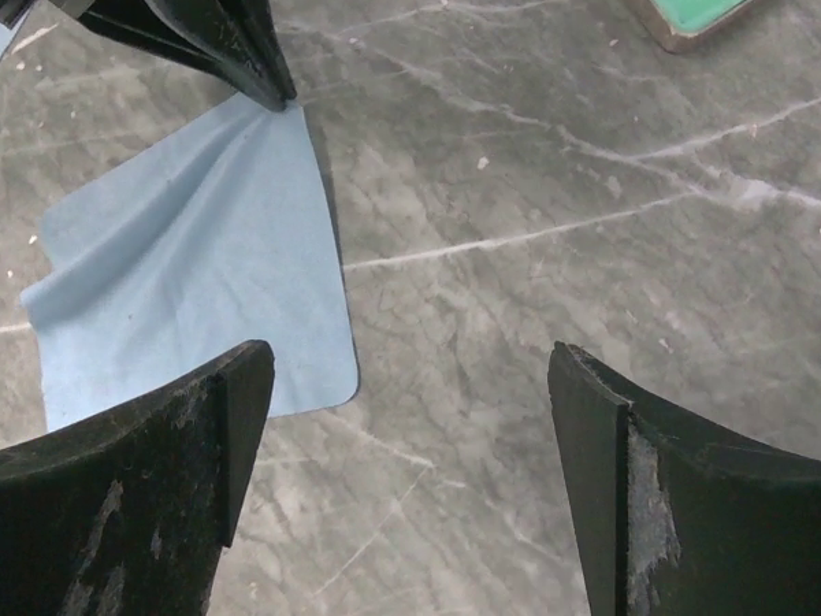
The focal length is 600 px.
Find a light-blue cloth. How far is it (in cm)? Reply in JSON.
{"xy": [189, 245], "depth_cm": 25.3}
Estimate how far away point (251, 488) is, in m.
0.240
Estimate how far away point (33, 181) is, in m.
0.262
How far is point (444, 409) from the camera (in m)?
0.238
